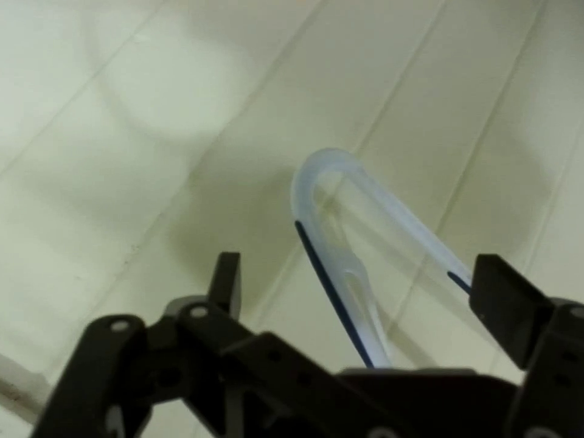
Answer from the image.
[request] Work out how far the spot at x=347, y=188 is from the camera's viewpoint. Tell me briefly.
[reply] The z-distance from the camera to the spot at x=347, y=188 is 0.320 m.
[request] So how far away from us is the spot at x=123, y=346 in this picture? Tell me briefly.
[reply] The distance from the camera to the spot at x=123, y=346 is 0.098 m.
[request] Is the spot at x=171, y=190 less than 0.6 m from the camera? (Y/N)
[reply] Y
